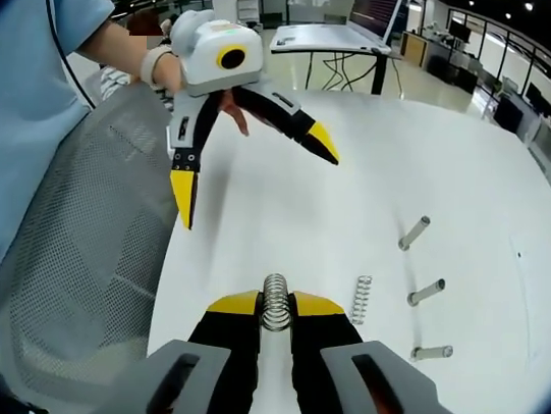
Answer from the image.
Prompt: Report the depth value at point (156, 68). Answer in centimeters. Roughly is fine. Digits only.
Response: 19

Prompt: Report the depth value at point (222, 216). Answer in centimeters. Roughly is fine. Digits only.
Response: 27

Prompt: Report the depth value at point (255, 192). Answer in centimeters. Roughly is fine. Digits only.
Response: 29

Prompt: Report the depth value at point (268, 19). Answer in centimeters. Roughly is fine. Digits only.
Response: 407

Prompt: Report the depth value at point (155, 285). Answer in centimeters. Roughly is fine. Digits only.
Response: 24

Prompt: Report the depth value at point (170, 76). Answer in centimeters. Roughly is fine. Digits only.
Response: 19

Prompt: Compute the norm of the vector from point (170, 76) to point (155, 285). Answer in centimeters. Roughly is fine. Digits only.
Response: 26

